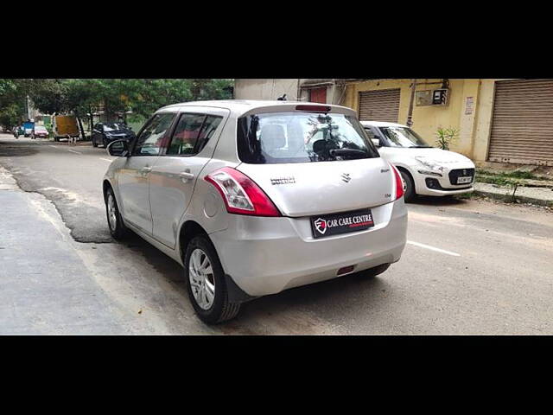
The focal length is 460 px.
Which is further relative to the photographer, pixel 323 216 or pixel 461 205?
pixel 461 205

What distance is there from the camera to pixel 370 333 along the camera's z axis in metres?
3.45

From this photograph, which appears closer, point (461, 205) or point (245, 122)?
point (245, 122)

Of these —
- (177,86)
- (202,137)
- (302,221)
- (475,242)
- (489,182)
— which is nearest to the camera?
(302,221)

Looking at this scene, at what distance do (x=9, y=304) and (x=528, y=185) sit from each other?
10.5 metres

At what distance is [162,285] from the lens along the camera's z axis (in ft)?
14.4

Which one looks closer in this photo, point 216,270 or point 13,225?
point 216,270

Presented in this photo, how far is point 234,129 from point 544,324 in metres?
2.86

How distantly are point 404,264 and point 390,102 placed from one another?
43.8ft

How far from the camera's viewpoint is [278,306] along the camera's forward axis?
391 cm

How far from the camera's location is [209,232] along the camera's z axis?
333 centimetres

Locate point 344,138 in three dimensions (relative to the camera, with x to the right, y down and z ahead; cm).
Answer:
(56, -57, 384)

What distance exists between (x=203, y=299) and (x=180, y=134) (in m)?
1.54

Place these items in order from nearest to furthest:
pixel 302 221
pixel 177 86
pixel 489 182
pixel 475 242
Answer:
pixel 302 221 < pixel 475 242 < pixel 489 182 < pixel 177 86

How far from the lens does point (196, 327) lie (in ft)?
11.6

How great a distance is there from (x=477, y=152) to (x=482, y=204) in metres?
5.40

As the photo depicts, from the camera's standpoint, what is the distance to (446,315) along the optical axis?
3762 millimetres

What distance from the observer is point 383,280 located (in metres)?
4.48

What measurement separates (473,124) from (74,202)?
11.6 metres

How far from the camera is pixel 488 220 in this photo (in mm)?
7727

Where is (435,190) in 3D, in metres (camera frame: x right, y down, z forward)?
(3.04, -0.32, 8.80)

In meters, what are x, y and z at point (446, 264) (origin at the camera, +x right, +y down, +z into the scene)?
(1.85, 0.63, 5.04)

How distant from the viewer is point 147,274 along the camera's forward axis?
467 centimetres
